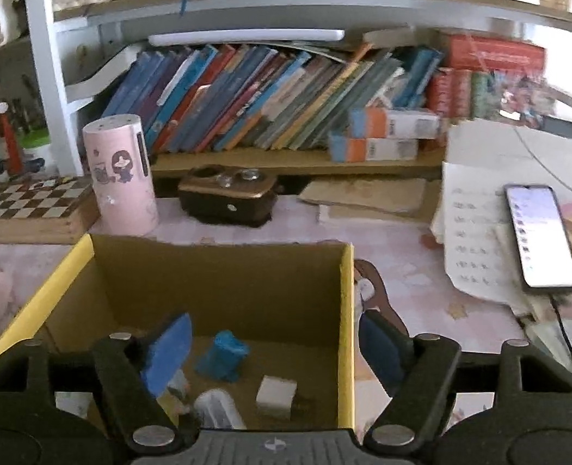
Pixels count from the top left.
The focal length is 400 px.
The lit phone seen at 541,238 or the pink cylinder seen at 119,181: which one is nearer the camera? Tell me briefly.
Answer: Pretty sure it's the lit phone.
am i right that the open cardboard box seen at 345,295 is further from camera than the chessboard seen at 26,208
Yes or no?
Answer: No.
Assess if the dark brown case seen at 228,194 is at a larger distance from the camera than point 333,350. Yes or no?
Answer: Yes.
